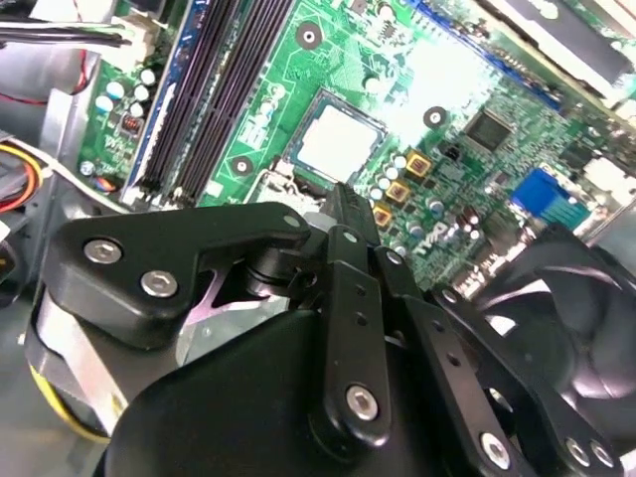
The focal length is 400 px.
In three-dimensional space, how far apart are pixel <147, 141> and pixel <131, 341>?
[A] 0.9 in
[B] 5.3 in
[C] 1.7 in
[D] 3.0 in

B

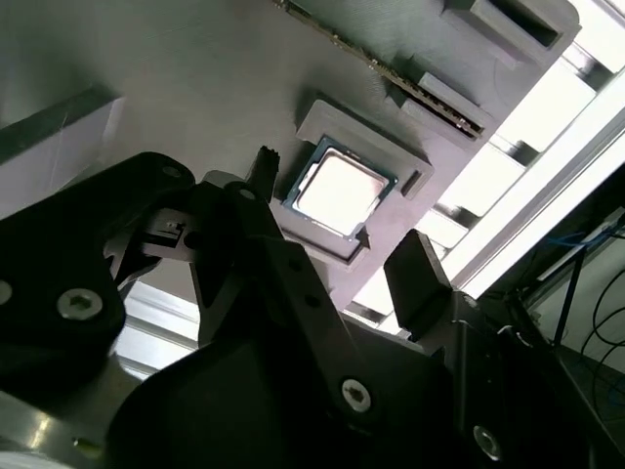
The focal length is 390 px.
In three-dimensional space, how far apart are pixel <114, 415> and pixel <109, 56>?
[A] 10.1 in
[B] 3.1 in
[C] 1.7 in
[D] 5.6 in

D

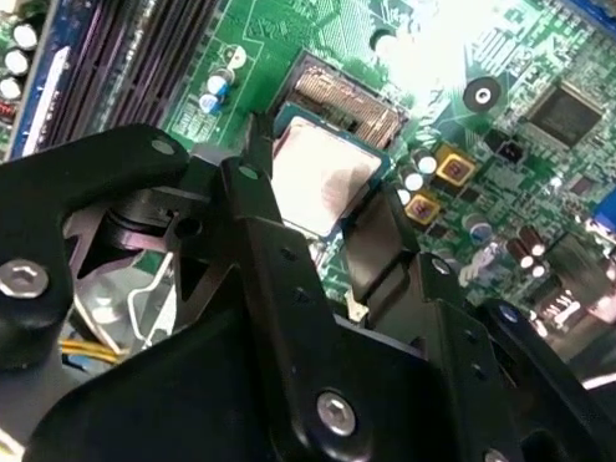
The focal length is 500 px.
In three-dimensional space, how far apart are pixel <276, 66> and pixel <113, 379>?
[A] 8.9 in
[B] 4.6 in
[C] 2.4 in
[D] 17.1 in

B

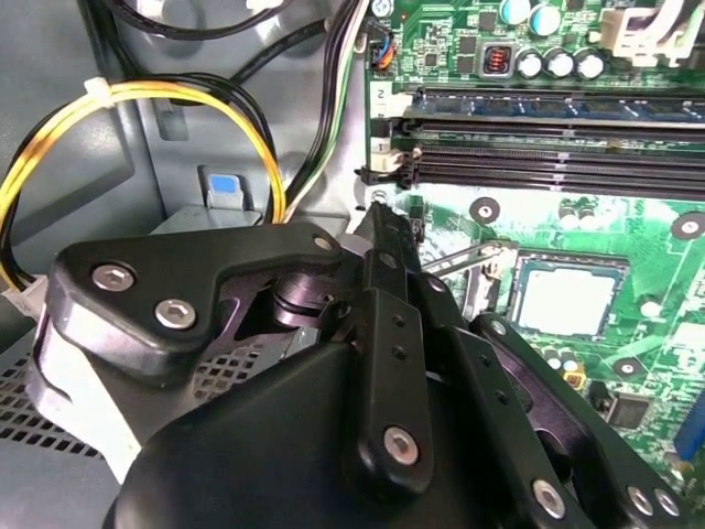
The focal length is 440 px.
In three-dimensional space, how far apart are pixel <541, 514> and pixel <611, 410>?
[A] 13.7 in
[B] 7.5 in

B

